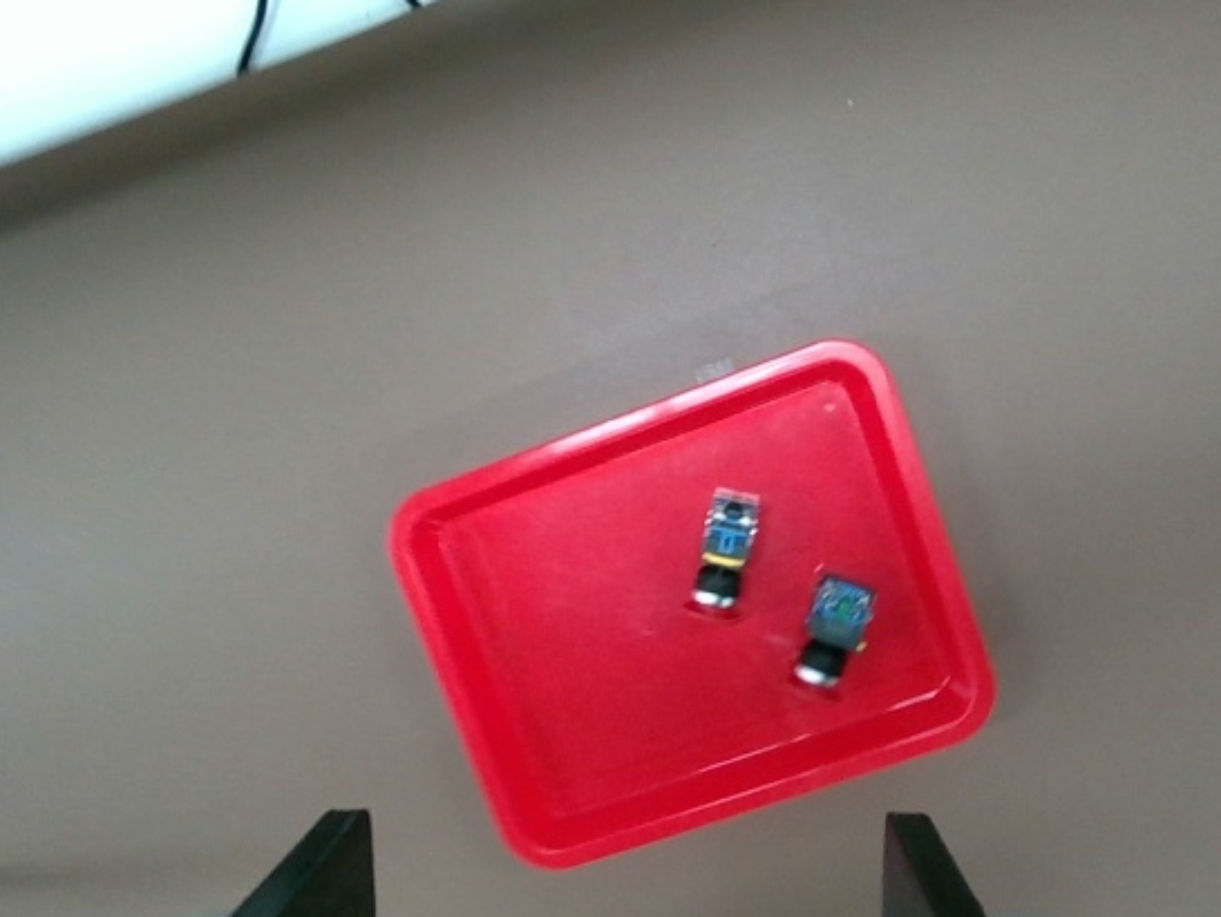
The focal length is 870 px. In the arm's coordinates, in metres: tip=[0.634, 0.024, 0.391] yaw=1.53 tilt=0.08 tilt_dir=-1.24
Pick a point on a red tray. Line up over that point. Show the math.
Red tray: pixel (571, 651)
Spot straight below the gripper: (718, 533)
Gap right in the picture ≈ -0.100 m
Gap up in the picture ≈ -0.082 m
Picture right, in the arm's axes = (cos(yaw), sin(yaw)) = (cos(1.53), sin(1.53)) = (0.041, 0.999)
Picture up, in the arm's axes = (-sin(yaw), cos(yaw)) = (-0.999, 0.041)
Move = gap right × picture right + gap up × picture up = -0.100 × (0.041, 0.999) + (-0.082) × (-0.999, 0.041) = (0.078, -0.103) m
Target = tip + move = (0.634, 0.024) + (0.078, -0.103) = (0.712, -0.079) m
Distance to move = √(0.078² + (-0.103)²) = 0.129 m
Lined up before moving (within 0.02 m)? 0.129 ≥ 0.02, so no
